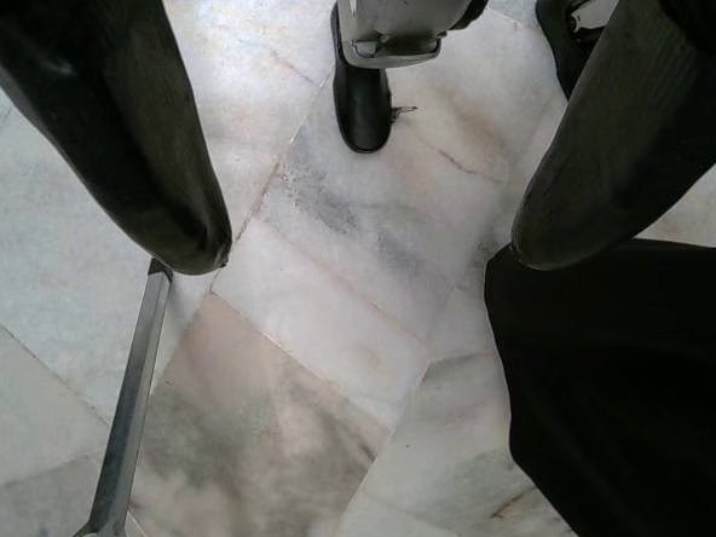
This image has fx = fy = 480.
Between the point at column 121, row 405 and the point at column 254, row 59, the one lying at greater depth is the point at column 254, row 59.
Seen from the camera, the point at column 415, row 201 lies at a depth of 63 centimetres.
The straight-line distance between the point at column 316, row 318 and the point at column 567, row 11 is 50 centimetres.
The point at column 415, row 201 lies at a distance from the point at column 254, row 59 of about 27 centimetres.
